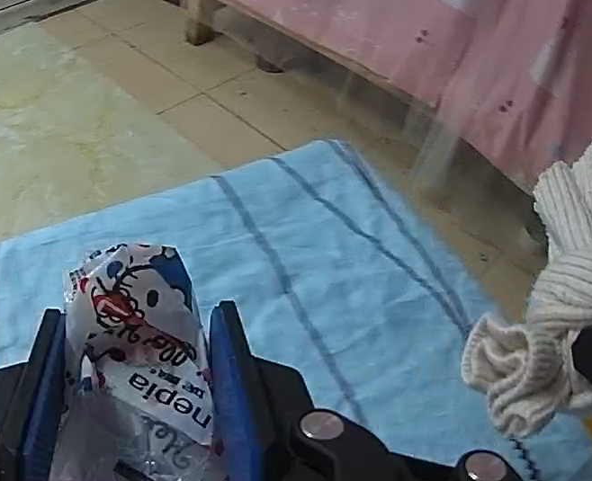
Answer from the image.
How much farther the crumpled plastic tissue wrapper located at <134, 403> is than point <285, 462> from the camera: 2 cm.
Seen from the camera, of point <263, 36> and point <112, 2> the further one is point <112, 2>.
Of point <104, 62> and point <437, 211>, nearest the camera position is point <437, 211>.
Taking depth into account, point <104, 62> and the crumpled plastic tissue wrapper located at <134, 403> are 184 cm apart.
From the camera's viewpoint, the farther of point <328, 110> and point <543, 447> is point <328, 110>.
Taking depth into account, point <112, 2> and point <285, 462> are 228 cm apart.
The distance from point <437, 211> to point <543, 447> is 126 cm.
